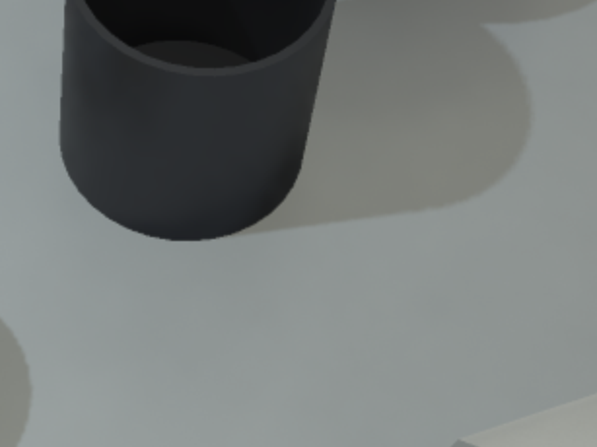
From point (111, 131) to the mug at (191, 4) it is 3 in.
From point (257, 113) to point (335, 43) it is 5 in.
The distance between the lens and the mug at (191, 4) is 30 in.
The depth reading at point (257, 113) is 27 in.
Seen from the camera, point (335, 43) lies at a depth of 31 in.
